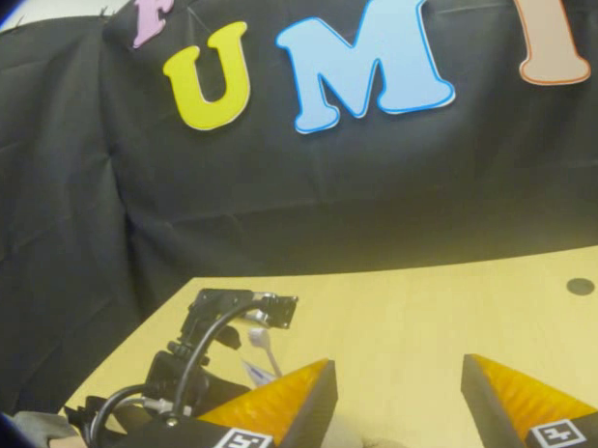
1. How far off is the point at <319, 294> from whoever took this picture in cm? Format: JSON
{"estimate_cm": 65}
2. Of the point at <303, 271> and the point at <240, 355>, which lies nearer to the camera? Format: JSON
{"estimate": "point at <240, 355>"}
3. what is distance of the point at <257, 188> to the camera
Measure in cm. Format: JSON
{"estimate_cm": 80}
4. Is the point at <521, 37> more remote from the camera than the point at <357, 259>? Format: JSON
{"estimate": false}
5. depth from camera for the point at <597, 42>
Measure in cm. Format: JSON
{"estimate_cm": 26}
